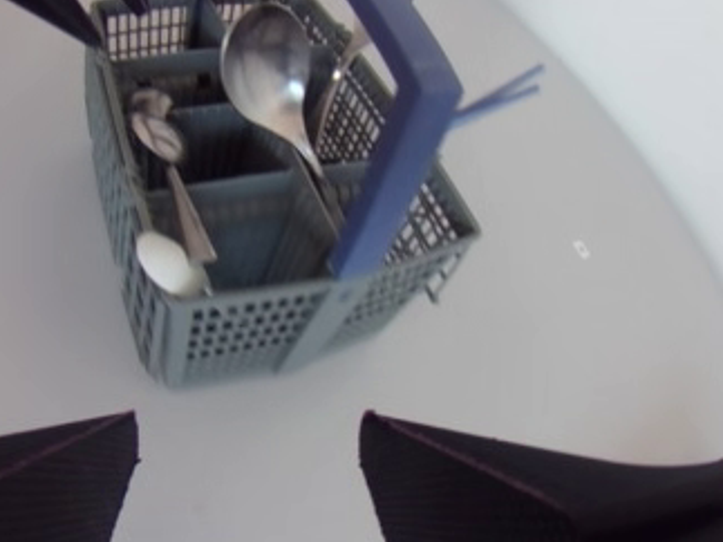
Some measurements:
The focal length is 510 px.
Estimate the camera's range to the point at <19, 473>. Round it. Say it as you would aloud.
Six centimetres
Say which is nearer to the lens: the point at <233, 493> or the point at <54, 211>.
The point at <233, 493>
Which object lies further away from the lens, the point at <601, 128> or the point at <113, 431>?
The point at <601, 128>
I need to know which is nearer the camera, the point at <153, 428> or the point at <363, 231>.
The point at <363, 231>
